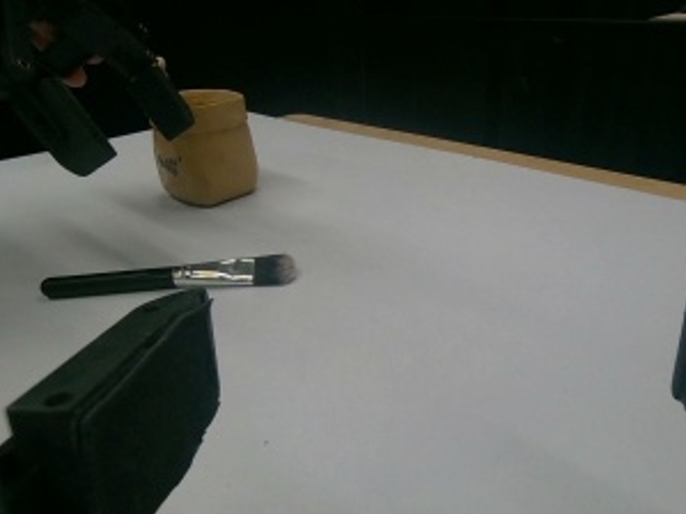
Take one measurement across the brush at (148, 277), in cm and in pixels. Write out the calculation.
Physical size: about 14.0 cm
Edge pixels: (41, 284), (296, 269)
Apparent size = sqrt((296 - 41)^2 + (284 - 269)^2) = 255 px
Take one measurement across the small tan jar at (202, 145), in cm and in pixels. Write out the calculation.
Physical size: about 9.5 cm
Edge pixels: (191, 91), (215, 203)
Apparent size = sqrt((215 - 191)^2 + (203 - 91)^2) = 115 px
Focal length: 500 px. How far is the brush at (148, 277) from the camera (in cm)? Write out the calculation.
Depth = focal length * physical size / apparent size = 500 * 14.0 / 255 = 27.5 cm
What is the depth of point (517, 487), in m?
0.17
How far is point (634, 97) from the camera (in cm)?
150.1
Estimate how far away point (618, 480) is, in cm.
17.1
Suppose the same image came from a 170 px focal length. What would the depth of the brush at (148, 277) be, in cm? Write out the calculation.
Depth = focal length * physical size / apparent size = 170 * 14.0 / 255 = 9.3 cm
